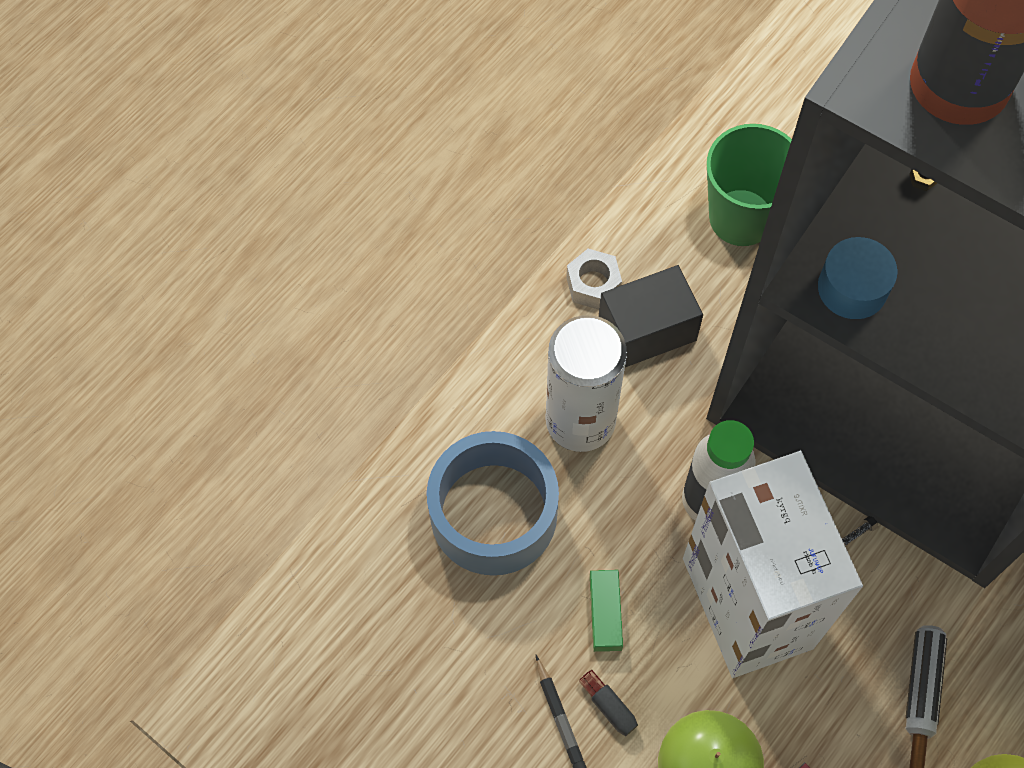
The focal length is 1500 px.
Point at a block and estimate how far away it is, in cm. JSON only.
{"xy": [606, 610], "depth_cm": 106.2}
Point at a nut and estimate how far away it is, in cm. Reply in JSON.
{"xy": [592, 265], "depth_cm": 117.5}
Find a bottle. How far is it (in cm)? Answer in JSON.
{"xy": [717, 461], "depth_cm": 100.3}
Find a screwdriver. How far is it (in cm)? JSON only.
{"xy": [925, 689], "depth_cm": 103.3}
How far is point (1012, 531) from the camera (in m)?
1.026
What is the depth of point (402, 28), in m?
2.262
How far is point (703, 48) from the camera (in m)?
2.244
